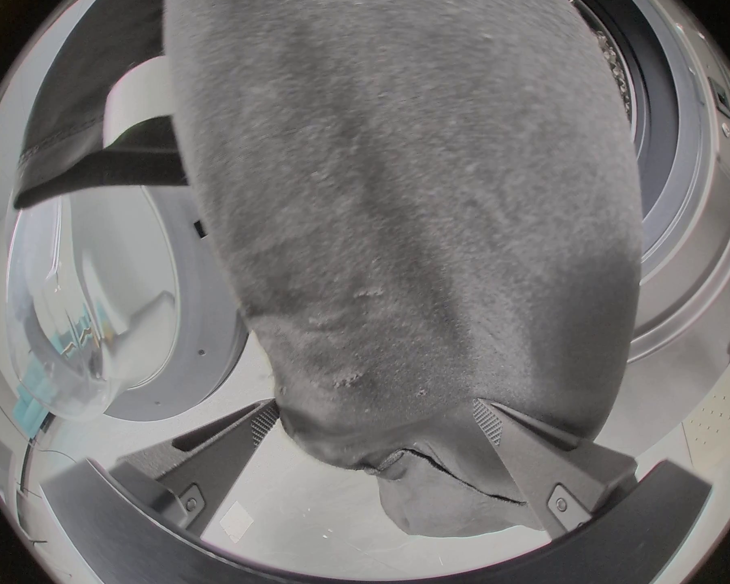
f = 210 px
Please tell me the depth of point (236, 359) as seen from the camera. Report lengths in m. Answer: 0.24
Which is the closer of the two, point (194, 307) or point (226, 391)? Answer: point (194, 307)
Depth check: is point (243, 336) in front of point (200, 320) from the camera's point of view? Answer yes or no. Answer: No.
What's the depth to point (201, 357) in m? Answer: 0.21
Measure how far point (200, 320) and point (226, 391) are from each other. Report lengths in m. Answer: 0.13
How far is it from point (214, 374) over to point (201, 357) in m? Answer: 0.03
